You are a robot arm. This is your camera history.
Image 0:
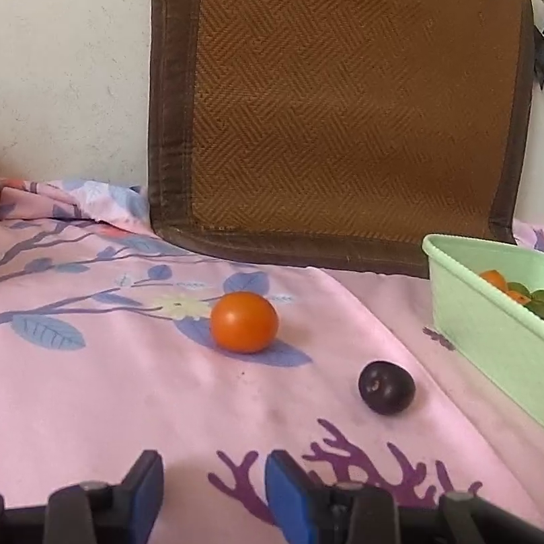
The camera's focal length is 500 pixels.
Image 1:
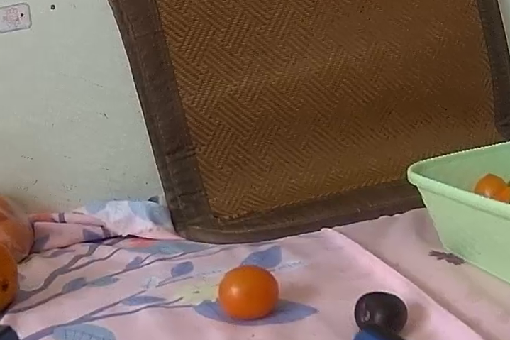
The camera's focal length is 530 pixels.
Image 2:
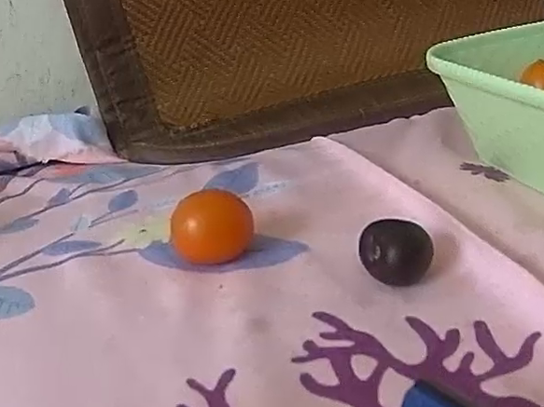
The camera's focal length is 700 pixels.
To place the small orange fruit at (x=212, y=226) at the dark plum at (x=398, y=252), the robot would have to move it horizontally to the right in the image.
